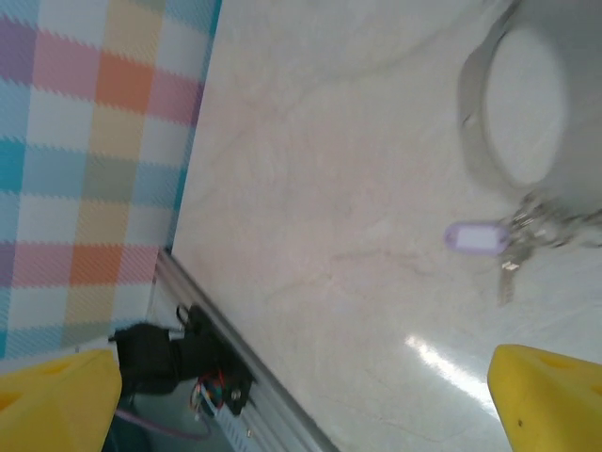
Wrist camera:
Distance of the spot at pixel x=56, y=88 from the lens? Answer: 59.2 cm
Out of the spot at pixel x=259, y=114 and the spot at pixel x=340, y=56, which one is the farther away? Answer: the spot at pixel x=259, y=114
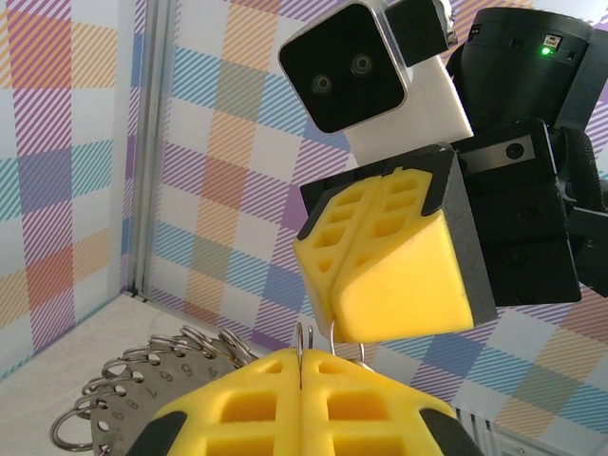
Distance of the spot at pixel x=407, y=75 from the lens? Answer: 14.3 cm
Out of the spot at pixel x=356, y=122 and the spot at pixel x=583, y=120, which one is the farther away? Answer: the spot at pixel x=583, y=120
